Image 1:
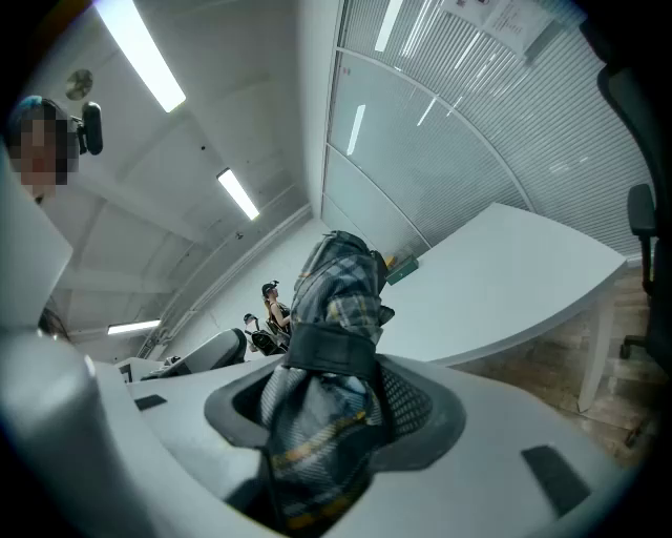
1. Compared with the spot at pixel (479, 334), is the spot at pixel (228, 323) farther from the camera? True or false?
true
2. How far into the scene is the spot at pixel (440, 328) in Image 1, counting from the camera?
0.42m
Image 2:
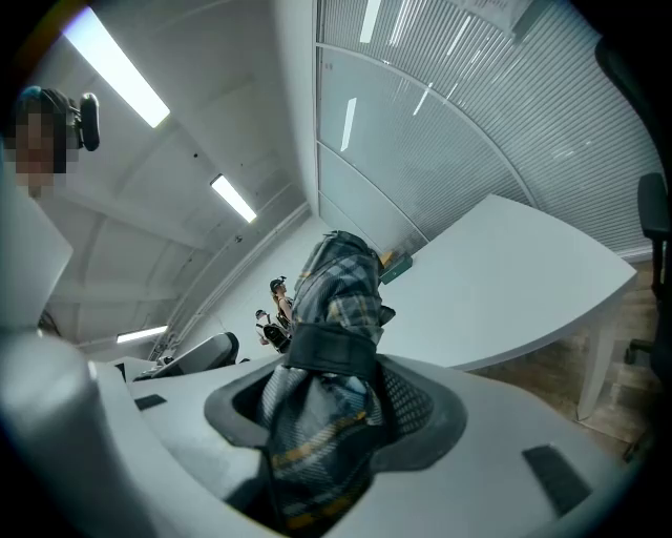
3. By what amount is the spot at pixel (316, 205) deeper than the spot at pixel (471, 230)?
2.53m
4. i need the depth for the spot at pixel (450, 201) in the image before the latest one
1.06m
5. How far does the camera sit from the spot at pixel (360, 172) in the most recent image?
1.55m
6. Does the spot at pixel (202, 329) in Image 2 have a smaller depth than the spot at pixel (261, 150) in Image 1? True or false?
false
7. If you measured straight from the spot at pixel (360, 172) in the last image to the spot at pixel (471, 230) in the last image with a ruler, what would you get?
1.35m
